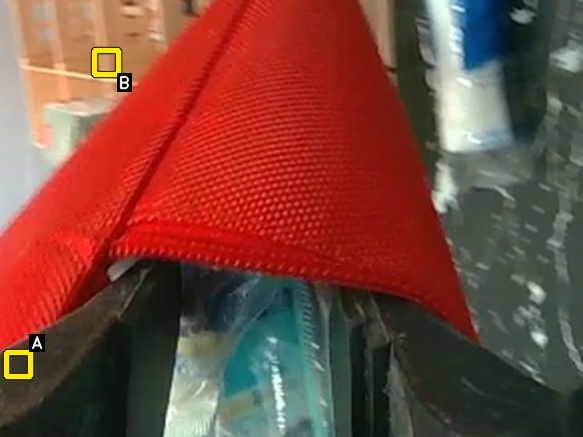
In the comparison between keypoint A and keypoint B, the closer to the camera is keypoint A.
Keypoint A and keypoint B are 0.41 m apart.
